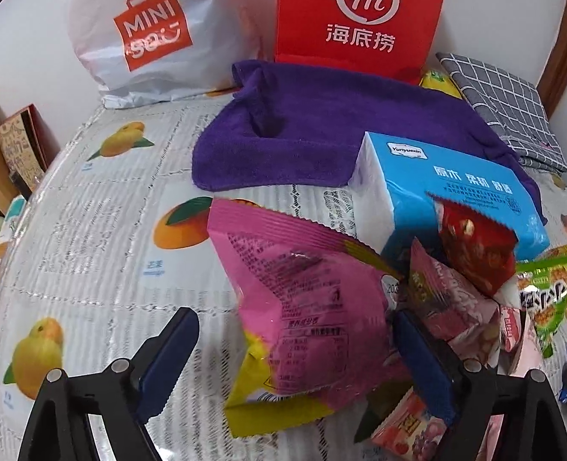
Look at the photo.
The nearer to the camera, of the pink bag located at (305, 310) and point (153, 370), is point (153, 370).
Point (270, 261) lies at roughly 9.7 centimeters from the camera.
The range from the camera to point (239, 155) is 18.8 centimeters.
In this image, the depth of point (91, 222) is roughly 17.8 centimeters.
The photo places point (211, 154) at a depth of 18.9 centimeters.
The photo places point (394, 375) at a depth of 10.0 centimeters.
